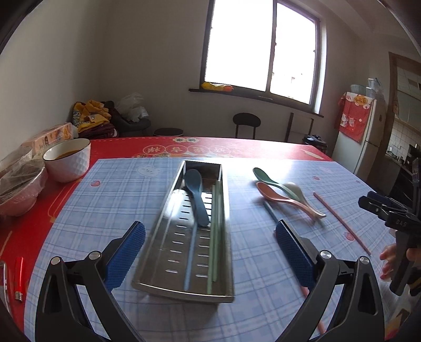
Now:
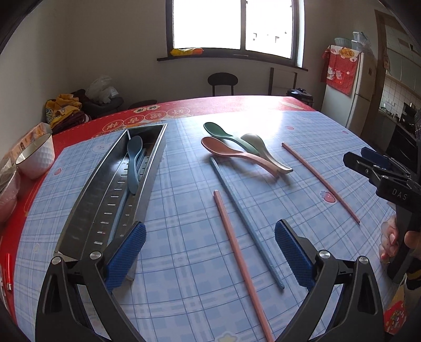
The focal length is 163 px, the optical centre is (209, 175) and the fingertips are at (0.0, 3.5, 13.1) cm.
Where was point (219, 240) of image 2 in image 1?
[284, 267]
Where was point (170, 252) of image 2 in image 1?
[249, 278]
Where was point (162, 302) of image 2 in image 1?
[248, 319]
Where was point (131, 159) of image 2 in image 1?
[194, 192]
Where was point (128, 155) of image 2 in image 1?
[185, 186]
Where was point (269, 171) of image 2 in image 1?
[309, 216]
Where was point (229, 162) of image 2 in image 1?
[278, 206]
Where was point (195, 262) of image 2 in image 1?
[269, 285]
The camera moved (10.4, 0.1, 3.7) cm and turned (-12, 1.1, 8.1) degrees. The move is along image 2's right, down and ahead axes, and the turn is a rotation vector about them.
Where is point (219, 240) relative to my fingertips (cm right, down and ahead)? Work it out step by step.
Match in image 1: (284, 267)
Lens distortion: too large to triangulate
Depth by eye ≈ 16.8 cm
Right of the camera ≈ 1.1 cm
Down from the camera ≈ 7.2 cm
Offset = (right, down, depth) − fingertips = (1.1, 7.2, 16.8) − (0.0, 3.5, 13.1) = (1.1, 3.7, 3.7) cm
Is that point where the fingertips would close? no
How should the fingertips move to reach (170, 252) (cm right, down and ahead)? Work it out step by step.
Match in image 1: (249, 278)
Lens distortion: too large to triangulate
Depth by eye ≈ 15.6 cm
Right of the camera ≈ -4.2 cm
Down from the camera ≈ 8.3 cm
Offset = (right, down, depth) − fingertips = (-4.2, 8.3, 15.6) − (0.0, 3.5, 13.1) = (-4.2, 4.8, 2.5) cm
Is that point where the fingertips would close? no
